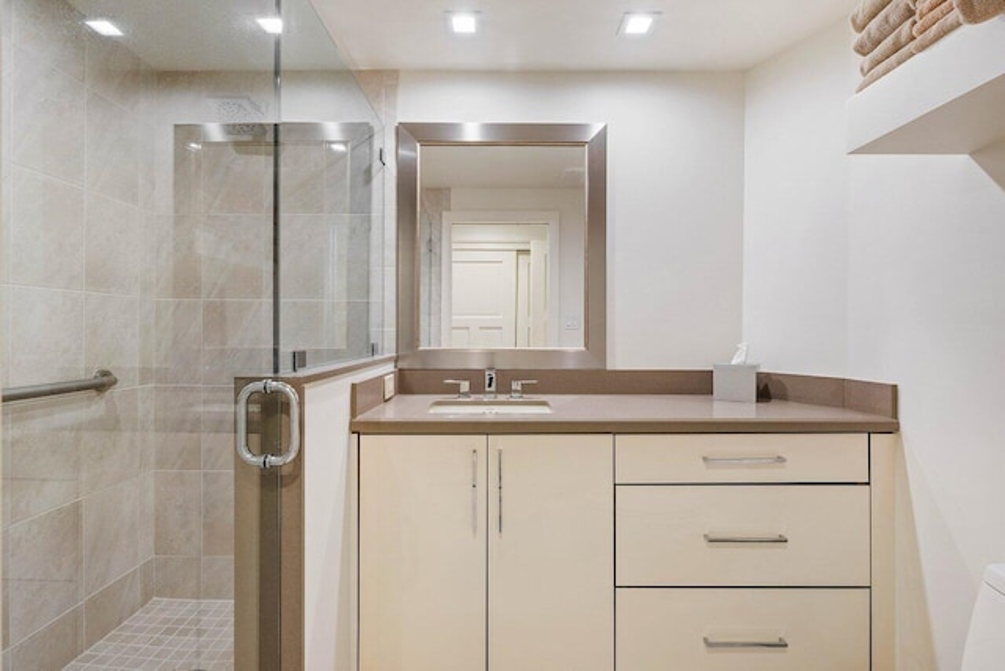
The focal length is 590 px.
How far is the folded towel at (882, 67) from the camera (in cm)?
127.8
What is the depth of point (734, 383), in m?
2.18
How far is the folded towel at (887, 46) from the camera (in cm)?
126.9
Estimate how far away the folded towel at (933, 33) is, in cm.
111.1
